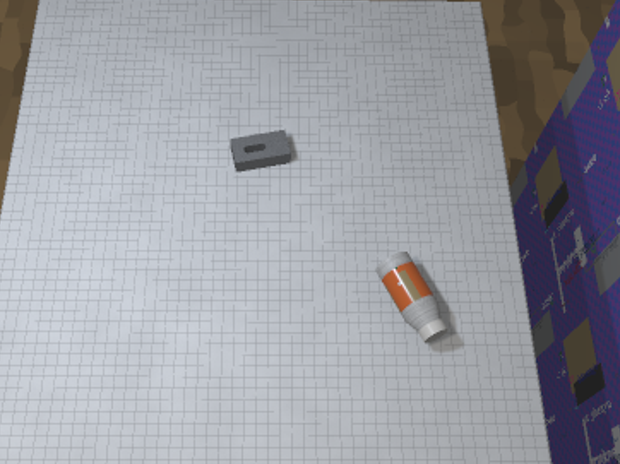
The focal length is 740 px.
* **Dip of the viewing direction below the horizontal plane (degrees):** 62 degrees
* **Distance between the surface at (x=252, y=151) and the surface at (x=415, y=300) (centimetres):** 28 centimeters
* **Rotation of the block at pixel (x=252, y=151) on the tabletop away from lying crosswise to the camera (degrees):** 13 degrees
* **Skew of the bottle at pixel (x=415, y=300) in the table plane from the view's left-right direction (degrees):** 63 degrees
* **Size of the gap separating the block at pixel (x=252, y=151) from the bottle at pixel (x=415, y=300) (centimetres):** 18 centimeters
